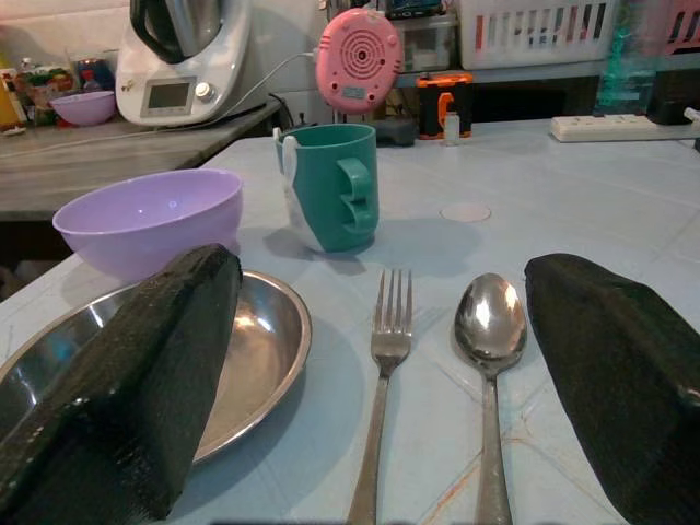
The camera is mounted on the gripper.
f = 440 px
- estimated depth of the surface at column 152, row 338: 62 mm.
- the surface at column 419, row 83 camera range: 644 mm.
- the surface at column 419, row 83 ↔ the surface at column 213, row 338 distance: 633 mm.
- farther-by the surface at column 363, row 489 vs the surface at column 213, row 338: 103 mm.
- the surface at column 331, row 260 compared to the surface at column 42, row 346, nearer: The surface at column 42, row 346.
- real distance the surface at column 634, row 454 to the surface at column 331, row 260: 305 mm.
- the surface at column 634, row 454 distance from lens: 65 mm.
